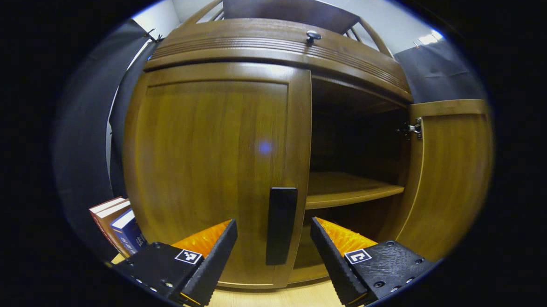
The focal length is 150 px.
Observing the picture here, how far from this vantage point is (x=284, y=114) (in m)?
0.17

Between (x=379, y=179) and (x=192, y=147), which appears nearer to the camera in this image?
(x=192, y=147)

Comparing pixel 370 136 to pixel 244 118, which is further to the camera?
pixel 370 136

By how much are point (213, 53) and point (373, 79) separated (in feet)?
0.89

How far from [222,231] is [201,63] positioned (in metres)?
0.23

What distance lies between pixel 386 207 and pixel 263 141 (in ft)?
1.20

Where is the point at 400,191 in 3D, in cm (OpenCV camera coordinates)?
(27.6, 9.3, 22.7)

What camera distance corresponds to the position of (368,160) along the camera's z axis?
0.38 meters

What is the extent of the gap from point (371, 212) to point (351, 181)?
15.5 cm

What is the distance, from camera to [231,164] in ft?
0.54

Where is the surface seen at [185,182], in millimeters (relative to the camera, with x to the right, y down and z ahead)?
(-108, 39, 156)

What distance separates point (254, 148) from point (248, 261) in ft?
0.64

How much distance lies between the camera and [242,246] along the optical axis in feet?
0.55

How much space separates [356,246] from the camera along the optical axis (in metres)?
0.07

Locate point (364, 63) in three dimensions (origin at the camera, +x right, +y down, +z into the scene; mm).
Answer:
(171, -196, 194)

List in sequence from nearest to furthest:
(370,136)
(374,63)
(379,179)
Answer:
(374,63)
(379,179)
(370,136)

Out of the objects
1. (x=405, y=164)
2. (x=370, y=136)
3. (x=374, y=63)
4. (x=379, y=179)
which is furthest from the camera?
(x=370, y=136)

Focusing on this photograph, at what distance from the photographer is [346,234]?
0.313 ft

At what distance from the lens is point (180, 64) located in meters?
0.15

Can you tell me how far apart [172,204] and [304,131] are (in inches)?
7.93

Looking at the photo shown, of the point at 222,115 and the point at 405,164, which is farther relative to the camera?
the point at 405,164

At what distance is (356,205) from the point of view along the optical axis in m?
0.42

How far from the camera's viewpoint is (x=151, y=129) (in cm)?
14.5
